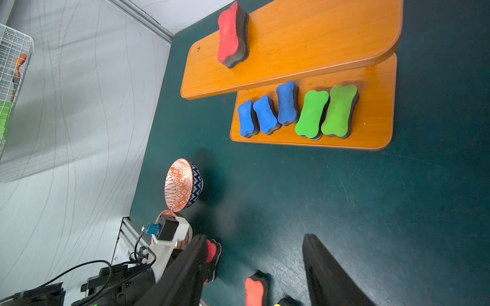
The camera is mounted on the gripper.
which direction should the robot hand go, and how much, to face the end red eraser at column 233, row 18 straight on -> Go 0.024 metres to the left and 0.129 metres up.
how far r the fingers from the blue eraser at column 288, row 117 -> 0.237 metres from the fingertips.
Is the green eraser at column 344, row 94 to the gripper's left or to its right? -> right
